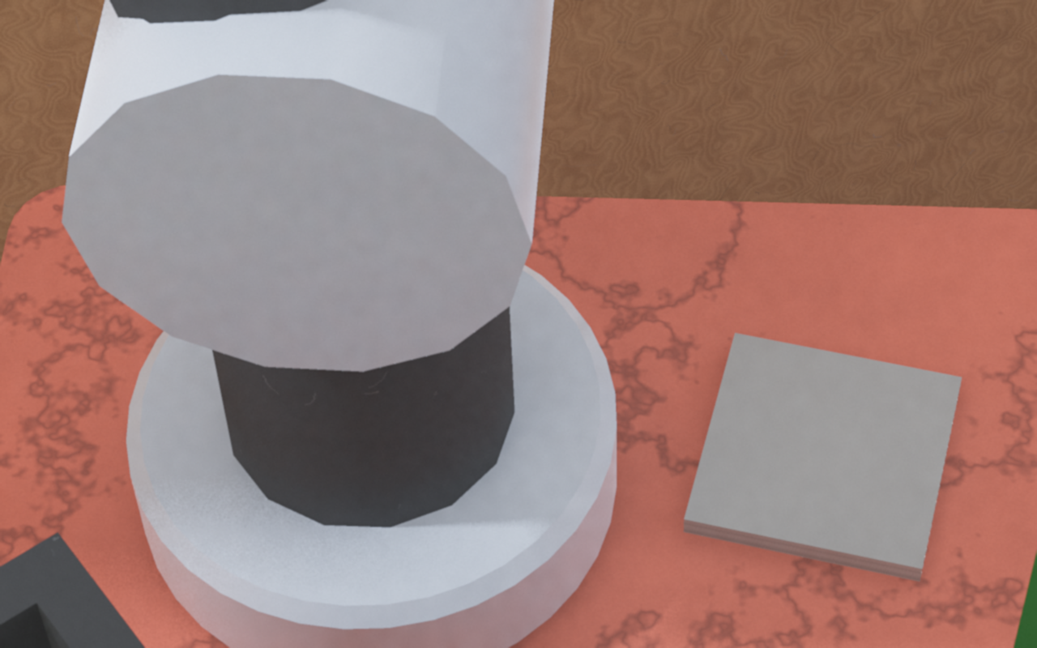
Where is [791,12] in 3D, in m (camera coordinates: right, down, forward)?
(0.106, -0.121, 1.028)

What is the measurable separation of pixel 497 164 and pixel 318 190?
0.036 metres

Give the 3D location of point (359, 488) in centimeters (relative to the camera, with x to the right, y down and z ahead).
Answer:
(-3.8, 3.9, 62.8)

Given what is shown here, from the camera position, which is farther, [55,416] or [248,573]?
[55,416]

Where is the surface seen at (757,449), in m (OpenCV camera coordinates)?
(0.062, 0.033, 0.686)

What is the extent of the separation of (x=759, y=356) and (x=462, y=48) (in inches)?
8.49

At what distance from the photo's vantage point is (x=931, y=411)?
27.24 inches

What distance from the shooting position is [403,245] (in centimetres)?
52.7

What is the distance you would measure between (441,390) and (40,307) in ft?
0.554

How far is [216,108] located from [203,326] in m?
0.069

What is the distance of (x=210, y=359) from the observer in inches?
26.48

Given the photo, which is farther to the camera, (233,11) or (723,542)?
(723,542)

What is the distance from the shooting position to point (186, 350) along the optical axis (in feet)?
2.213

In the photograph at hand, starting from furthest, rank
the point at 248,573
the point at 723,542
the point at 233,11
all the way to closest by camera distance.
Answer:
the point at 723,542, the point at 248,573, the point at 233,11

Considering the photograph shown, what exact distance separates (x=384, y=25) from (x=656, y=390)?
225 mm

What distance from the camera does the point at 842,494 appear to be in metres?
0.677

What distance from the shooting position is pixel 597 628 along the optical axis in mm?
662

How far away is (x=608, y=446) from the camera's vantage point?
65.7 cm

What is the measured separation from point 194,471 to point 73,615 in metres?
0.182

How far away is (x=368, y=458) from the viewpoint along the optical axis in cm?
61.7

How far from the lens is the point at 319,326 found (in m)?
0.551

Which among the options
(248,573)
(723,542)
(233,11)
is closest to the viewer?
(233,11)
